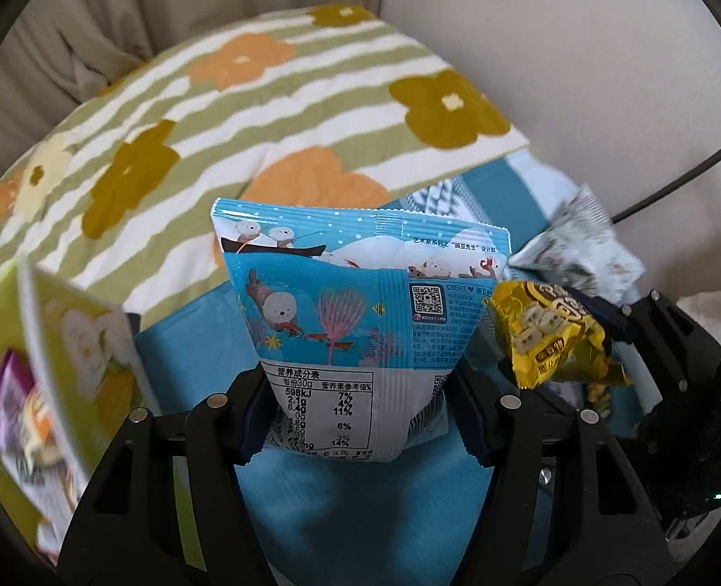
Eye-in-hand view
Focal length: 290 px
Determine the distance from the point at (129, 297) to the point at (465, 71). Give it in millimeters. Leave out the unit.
1027
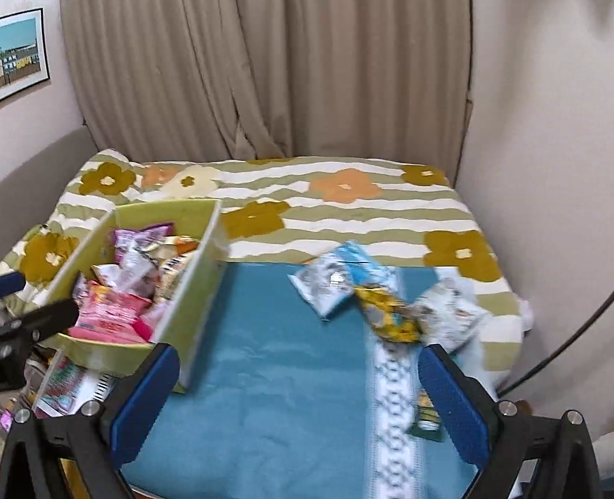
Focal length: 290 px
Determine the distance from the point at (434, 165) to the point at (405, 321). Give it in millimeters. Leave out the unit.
1235
